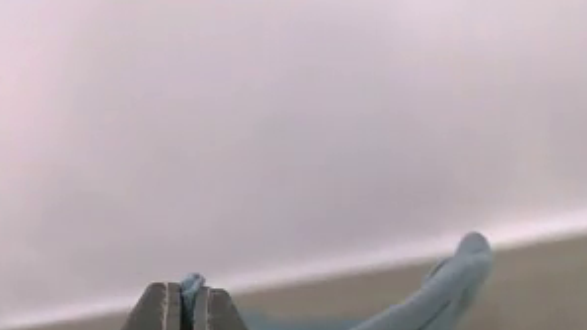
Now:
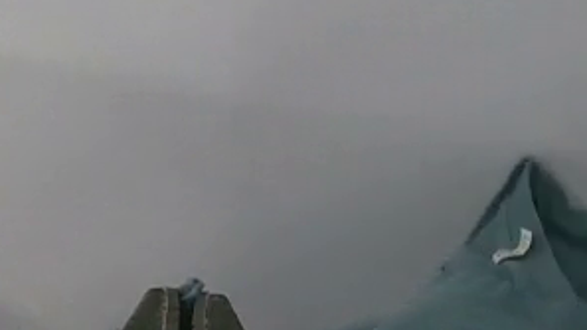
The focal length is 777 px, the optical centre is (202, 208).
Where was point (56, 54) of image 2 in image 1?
out of view
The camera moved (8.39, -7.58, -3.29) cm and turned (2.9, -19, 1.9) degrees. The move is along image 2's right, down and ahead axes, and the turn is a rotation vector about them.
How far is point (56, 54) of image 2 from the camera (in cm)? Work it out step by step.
In image 1: out of view, so can't triangulate
Depth by eye: about 58.2 cm
